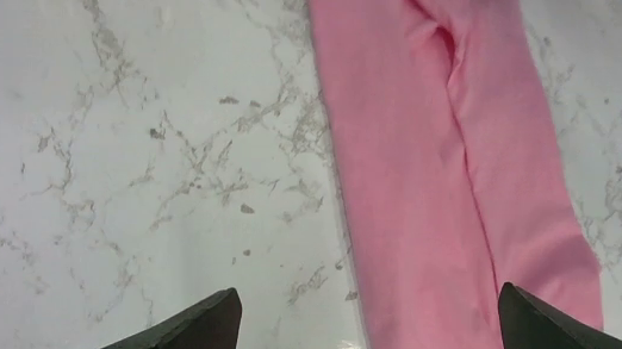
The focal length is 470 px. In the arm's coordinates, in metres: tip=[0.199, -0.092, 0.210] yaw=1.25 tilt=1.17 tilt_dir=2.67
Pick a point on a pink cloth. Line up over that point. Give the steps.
Pink cloth: at (459, 209)
Where the gripper would land: (276, 337)
Offset right in the picture ≈ 0.156 m
Offset up in the picture ≈ 0.114 m
Picture right, in the arm's axes = (cos(yaw), sin(yaw)) = (cos(1.25), sin(1.25)) = (0.315, 0.949)
Picture up, in the arm's axes = (-sin(yaw), cos(yaw)) = (-0.949, 0.315)
Move = offset right · picture right + offset up · picture up = 0.156 · (0.315, 0.949) + 0.114 · (-0.949, 0.315) = (-0.059, 0.184) m
Goal = tip + move = (0.199, -0.092) + (-0.059, 0.184) = (0.140, 0.092) m
Distance to move = √((-0.059)² + 0.184²) = 0.193 m
Lined up already (within 0.02 m)? 0.193 ≥ 0.02, so no
